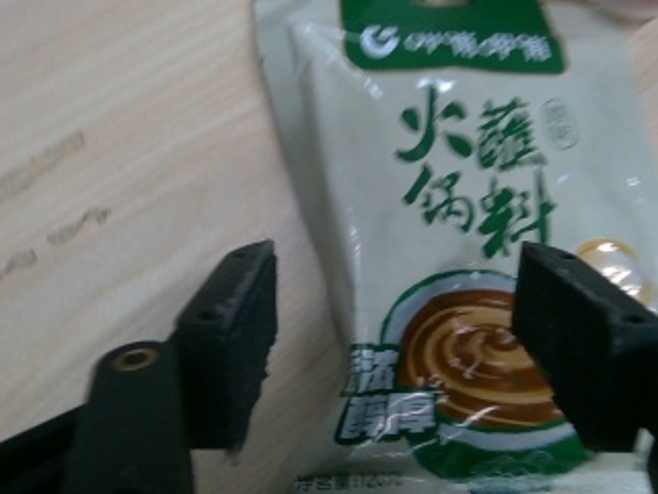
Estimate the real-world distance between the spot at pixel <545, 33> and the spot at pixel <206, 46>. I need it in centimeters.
Approximately 11.9 centimeters
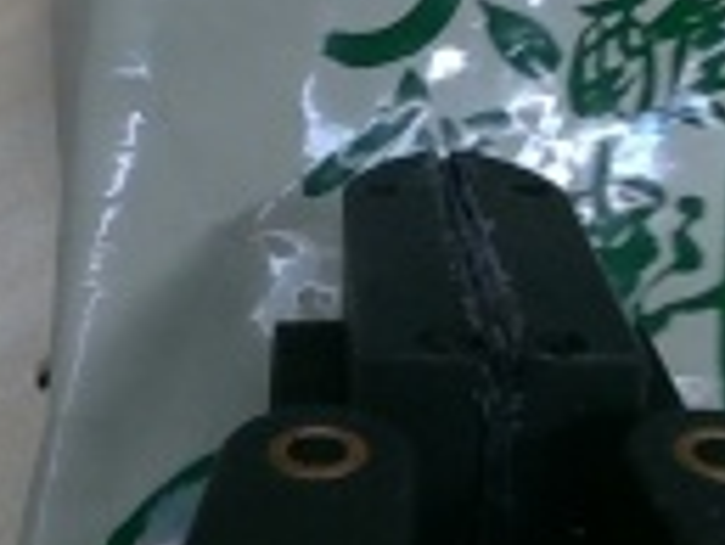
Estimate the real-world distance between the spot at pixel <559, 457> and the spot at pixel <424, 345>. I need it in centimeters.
Approximately 1.1 centimeters
